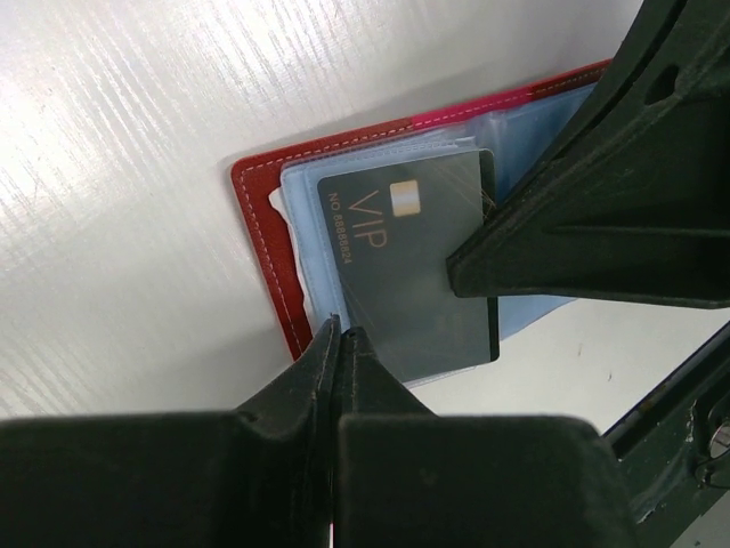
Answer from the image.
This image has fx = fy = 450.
Q1. How far into the scene is pixel (48, 347), counting from the camera?
A1. Approx. 12.6 centimeters.

Q2. Depth of pixel (702, 200) from the viewer?
A2. Approx. 11.9 centimeters.

Q3. What's the camera's distance to pixel (292, 234)?
A3. Approx. 14.2 centimeters.

Q4. the camera and pixel (49, 35) more than 6 centimeters apart? (Y/N)
A4. Y.

Q5. Estimate depth: pixel (468, 238).
A5. Approx. 15.3 centimeters.

Q6. Looking at this photo, would you say pixel (114, 211) is nearer to the camera than pixel (520, 345)? (Y/N)
A6. Y.

Q7. Taking depth into account, what's the distance between pixel (520, 345) and pixel (468, 238)?
A7. Approx. 8.2 centimeters.

Q8. Give the 3D distance separating pixel (114, 211) and pixel (48, 347).
A8. Approx. 4.3 centimeters.

